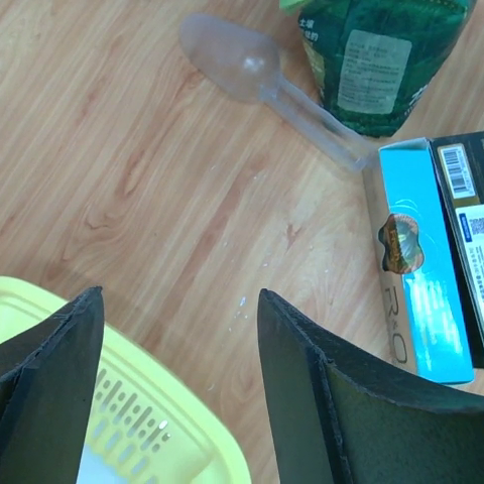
Would you be wrong to say the green bag near column 377, row 49 is in neither the centre nor the right of the picture?
Yes.
In an image editor, if I drag the gripper horizontally until it overlaps the translucent scoop near column 242, row 66, which direction, right or left, do I drag?
Right.
In an upside-down mirrored copy of this picture, flipped only top to bottom, which half holds the part of the green bag near column 377, row 49: right or left?
Right.
